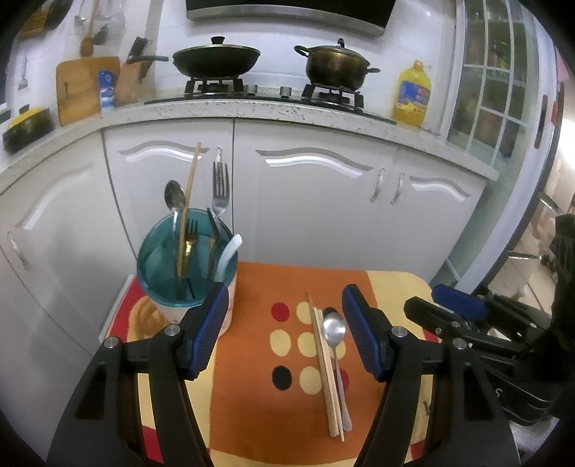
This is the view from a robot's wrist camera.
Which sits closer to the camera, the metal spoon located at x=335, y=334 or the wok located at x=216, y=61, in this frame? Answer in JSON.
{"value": "metal spoon"}

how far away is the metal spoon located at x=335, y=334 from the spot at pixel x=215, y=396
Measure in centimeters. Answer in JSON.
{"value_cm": 18.5}

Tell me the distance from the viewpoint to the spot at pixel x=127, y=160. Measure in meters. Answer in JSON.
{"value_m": 0.540}

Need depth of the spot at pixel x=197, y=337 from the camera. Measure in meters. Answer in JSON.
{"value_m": 0.075}

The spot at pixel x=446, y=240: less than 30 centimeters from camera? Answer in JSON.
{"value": false}

